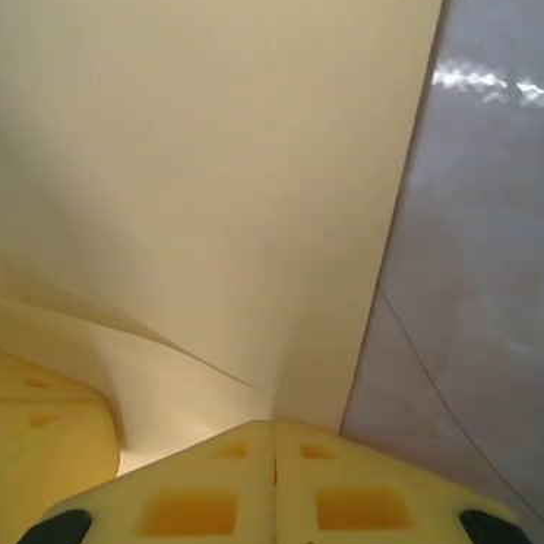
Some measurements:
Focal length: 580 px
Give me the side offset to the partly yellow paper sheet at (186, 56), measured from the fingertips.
0.013 m left.

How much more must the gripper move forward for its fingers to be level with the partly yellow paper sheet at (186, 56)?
0.015 m.

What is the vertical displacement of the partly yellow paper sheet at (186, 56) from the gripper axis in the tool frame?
0.059 m up.

